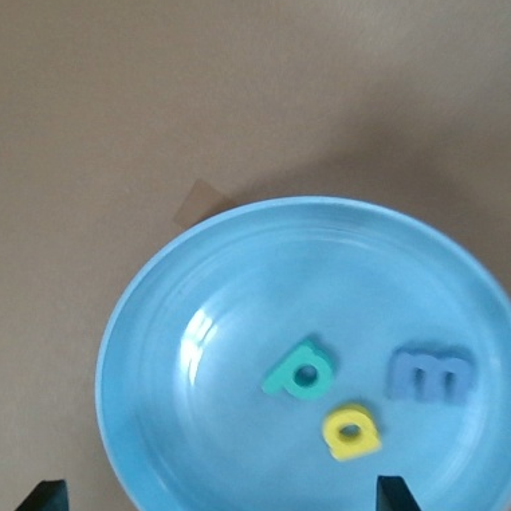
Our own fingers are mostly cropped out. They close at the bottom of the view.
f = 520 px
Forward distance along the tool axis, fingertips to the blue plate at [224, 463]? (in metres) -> ~0.10 metres.
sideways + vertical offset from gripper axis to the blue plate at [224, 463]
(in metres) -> 0.01 metres left and 0.03 metres down.
